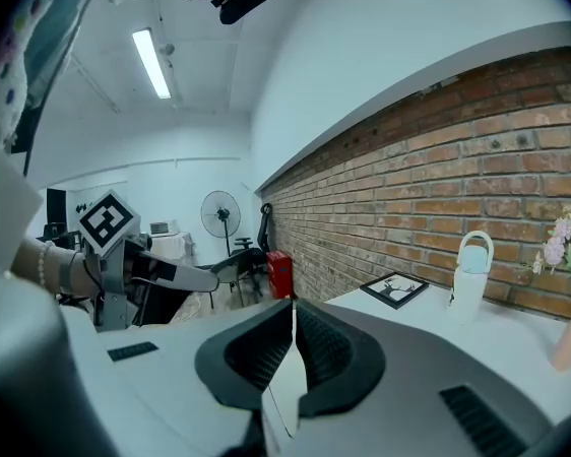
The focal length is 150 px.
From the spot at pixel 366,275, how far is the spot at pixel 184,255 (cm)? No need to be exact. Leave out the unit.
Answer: 249
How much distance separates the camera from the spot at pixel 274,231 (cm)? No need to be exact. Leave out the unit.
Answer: 222
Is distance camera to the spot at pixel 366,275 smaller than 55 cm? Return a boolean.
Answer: false
